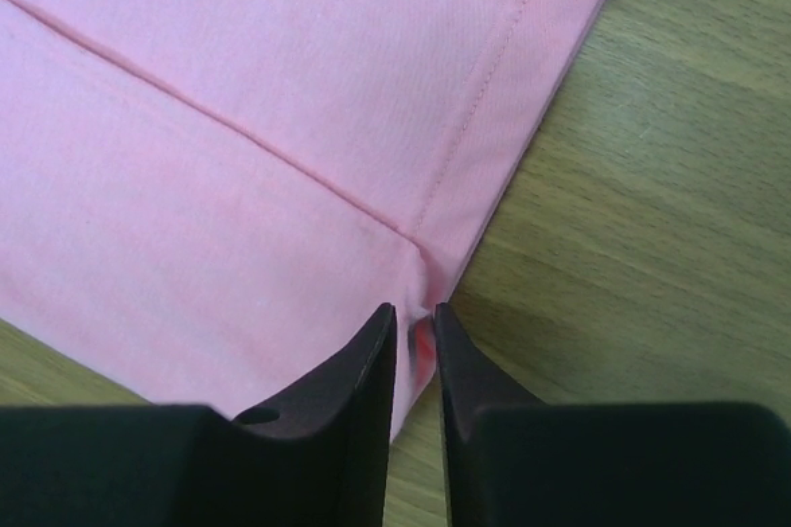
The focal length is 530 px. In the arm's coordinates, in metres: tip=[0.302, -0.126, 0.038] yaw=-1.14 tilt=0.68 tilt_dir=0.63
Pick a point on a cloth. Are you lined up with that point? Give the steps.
Cloth: at (271, 121)
Where the gripper would land if lowered vertically: (426, 296)
Error right in the picture ~ -0.048 m
Error up in the picture ~ 0.054 m
Picture right, in the arm's axes = (cos(yaw), sin(yaw)) = (cos(-1.14), sin(-1.14)) = (0.418, -0.909)
Picture up, in the arm's axes = (-sin(yaw), cos(yaw)) = (0.909, 0.418)
Move = error right * picture right + error up * picture up = -0.048 * (0.418, -0.909) + 0.054 * (0.909, 0.418) = (0.029, 0.066) m
Goal = tip + move = (0.302, -0.126) + (0.029, 0.066) = (0.331, -0.060) m
Length of the move = sqrt(0.029**2 + 0.066**2) = 0.072 m
Lined up (within 0.02 m)? 0.072 >= 0.02, so no
